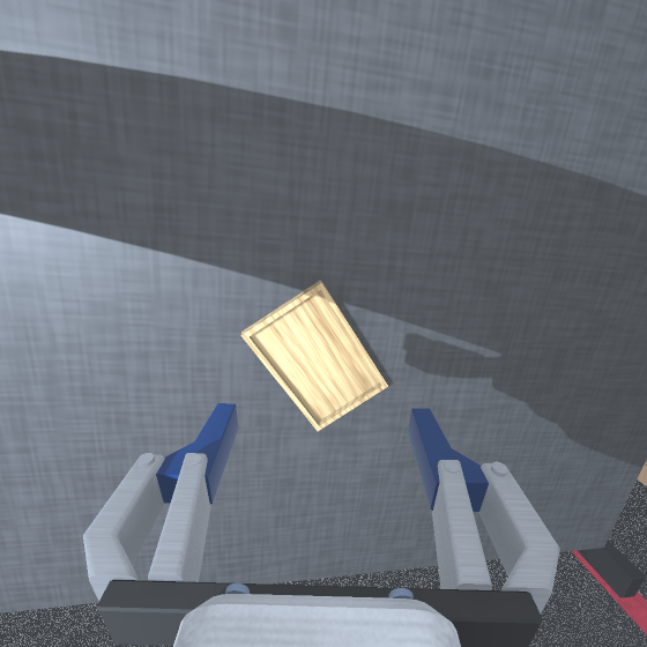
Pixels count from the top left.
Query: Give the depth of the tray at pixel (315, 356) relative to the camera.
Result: 30.9 centimetres
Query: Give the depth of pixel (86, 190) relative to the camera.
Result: 24.0 centimetres
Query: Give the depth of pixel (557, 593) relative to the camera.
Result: 178.3 centimetres
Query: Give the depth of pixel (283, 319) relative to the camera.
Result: 29.2 centimetres
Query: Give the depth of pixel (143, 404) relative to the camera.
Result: 29.9 centimetres
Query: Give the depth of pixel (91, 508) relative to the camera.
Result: 32.5 centimetres
